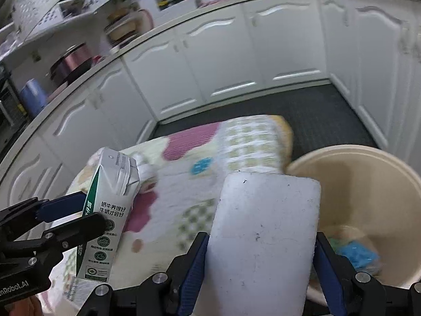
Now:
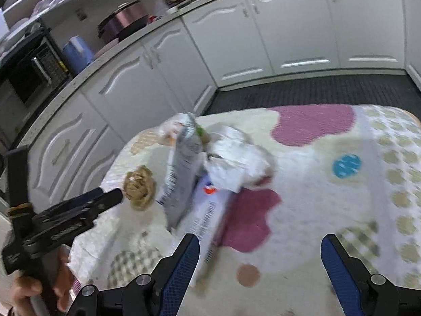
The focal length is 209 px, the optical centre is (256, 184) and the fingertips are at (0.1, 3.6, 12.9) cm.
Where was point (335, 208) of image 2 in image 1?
[188, 195]
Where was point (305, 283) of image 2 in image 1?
[165, 244]
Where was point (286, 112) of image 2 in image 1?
[174, 136]
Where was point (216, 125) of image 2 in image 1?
[131, 154]
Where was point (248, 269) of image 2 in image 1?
[137, 242]
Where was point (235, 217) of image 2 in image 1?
[134, 212]
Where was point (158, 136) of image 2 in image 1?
[89, 165]
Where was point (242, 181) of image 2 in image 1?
[138, 189]
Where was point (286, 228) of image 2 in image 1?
[159, 213]
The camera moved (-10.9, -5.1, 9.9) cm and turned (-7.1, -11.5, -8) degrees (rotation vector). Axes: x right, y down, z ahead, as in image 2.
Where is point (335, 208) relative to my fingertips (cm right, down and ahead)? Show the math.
In image 1: (188, 195)
Lens distortion: too large to triangulate
Depth: about 18.5 cm
Right of the camera: about 7.4 cm
Down from the camera: about 2.3 cm
From the fingertips = (right, down, depth) - fingertips = (7.4, 2.3, 18.5) - (0.1, 3.6, 12.9) = (7.3, -1.3, 5.6) cm
Is that point where the fingertips would close? no
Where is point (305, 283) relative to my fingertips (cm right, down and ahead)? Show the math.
In image 1: (165, 244)
Lens distortion: too large to triangulate
Depth: about 15.6 cm
Right of the camera: about 4.1 cm
Down from the camera: about 8.3 cm
From the fingertips = (right, down, depth) - fingertips = (4.1, 8.3, 15.6) - (0.1, 3.6, 12.9) = (4.0, 4.7, 2.7) cm
Is that point where the fingertips would close? no
